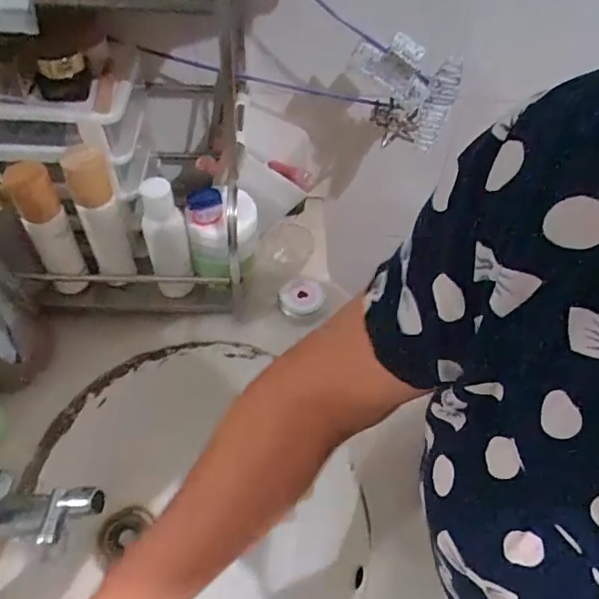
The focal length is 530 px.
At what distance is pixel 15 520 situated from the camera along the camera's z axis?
0.460m

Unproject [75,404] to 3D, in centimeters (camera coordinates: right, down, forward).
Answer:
(-25.1, 11.8, 59.2)

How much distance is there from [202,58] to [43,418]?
42.1cm

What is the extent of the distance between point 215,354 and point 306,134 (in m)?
0.304

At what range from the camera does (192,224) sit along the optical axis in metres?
0.549

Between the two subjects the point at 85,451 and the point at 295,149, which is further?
the point at 295,149

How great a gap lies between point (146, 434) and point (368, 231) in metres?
0.391

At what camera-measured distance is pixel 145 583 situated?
35.3 cm

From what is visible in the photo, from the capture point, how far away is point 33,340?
0.573 meters

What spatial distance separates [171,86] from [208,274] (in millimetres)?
237

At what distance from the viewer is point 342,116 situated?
26.57 inches

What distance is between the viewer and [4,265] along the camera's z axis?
0.540 meters

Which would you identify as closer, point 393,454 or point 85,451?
point 393,454

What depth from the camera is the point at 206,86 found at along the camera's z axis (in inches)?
24.56

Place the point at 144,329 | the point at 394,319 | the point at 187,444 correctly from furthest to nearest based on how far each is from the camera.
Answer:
the point at 187,444
the point at 144,329
the point at 394,319

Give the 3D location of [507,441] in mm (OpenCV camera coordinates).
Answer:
(104, 71, 266)

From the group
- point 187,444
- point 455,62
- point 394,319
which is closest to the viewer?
point 394,319

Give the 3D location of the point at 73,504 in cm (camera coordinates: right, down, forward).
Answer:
(-18.2, 16.6, 42.7)

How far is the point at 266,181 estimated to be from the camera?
59.9 centimetres

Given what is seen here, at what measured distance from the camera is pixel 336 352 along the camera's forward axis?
1.219 ft

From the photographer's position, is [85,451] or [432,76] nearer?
[432,76]

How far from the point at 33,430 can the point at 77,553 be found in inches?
7.49

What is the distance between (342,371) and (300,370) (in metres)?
0.031
